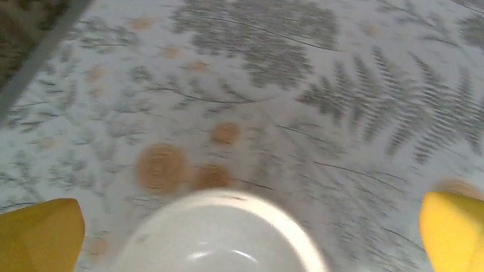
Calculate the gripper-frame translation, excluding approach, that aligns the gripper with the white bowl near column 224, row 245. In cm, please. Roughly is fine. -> 1 centimeter left; 12 centimeters down
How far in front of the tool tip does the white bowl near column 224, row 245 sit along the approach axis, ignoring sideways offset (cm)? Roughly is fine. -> 8 centimeters
